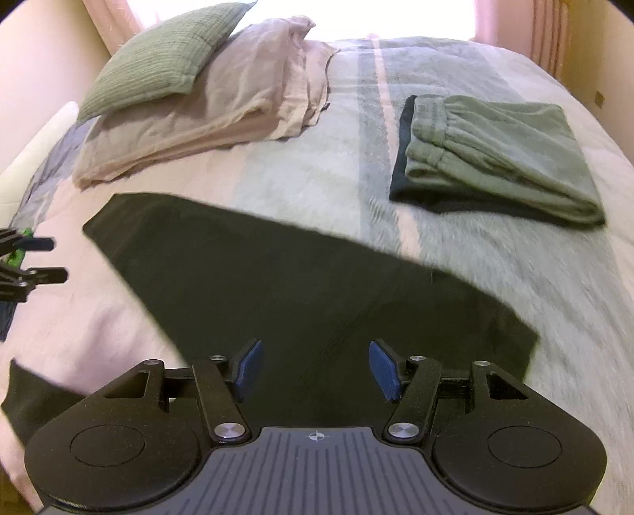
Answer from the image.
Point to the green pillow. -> (166, 59)
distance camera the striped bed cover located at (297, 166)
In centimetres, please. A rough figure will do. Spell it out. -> forty-six centimetres
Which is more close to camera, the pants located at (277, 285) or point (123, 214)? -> the pants located at (277, 285)
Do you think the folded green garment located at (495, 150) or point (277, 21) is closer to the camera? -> the folded green garment located at (495, 150)
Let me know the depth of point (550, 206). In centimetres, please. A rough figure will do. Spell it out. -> twenty-six centimetres
